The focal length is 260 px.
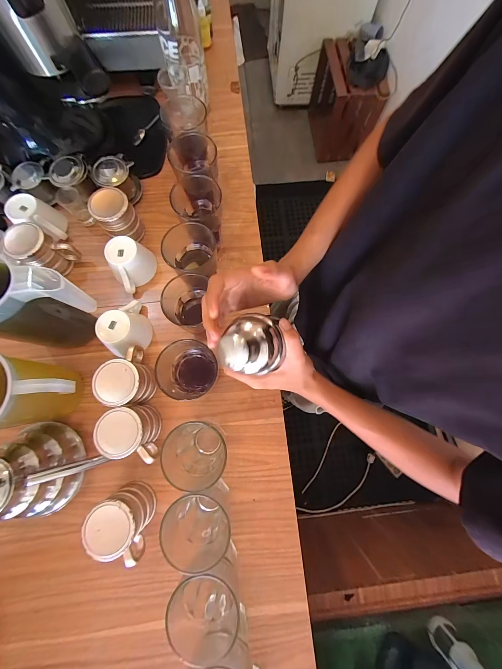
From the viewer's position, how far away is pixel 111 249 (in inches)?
18.70

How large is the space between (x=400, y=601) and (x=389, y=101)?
215.0 cm

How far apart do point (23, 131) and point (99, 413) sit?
23.81 inches

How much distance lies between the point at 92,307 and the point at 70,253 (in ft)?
0.62

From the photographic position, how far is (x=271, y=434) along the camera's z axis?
1.549 ft

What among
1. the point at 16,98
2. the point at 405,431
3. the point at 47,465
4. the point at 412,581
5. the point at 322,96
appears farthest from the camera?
the point at 322,96

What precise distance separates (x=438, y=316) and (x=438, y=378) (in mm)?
69

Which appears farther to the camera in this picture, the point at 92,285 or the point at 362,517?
the point at 362,517

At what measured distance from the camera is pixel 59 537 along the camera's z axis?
43.5 centimetres

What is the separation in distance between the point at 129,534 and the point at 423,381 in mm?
430

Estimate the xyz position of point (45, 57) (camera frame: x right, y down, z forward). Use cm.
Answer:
(-33.8, -45.6, 42.3)

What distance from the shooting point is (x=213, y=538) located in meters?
0.38

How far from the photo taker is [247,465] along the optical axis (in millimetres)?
464

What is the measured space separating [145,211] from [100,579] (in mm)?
698

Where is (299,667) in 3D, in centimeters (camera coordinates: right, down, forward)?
(7.6, 52.3, 40.5)

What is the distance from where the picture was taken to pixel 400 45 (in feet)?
3.81

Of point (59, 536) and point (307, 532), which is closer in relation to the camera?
point (59, 536)

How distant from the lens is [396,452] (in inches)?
13.90

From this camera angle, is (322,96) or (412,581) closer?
(412,581)

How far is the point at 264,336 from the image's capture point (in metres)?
0.32

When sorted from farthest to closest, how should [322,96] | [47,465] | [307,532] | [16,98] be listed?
[322,96] → [307,532] → [16,98] → [47,465]

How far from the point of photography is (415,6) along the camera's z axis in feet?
3.42

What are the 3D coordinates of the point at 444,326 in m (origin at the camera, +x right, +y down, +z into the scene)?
(0.154, -0.007, 0.205)
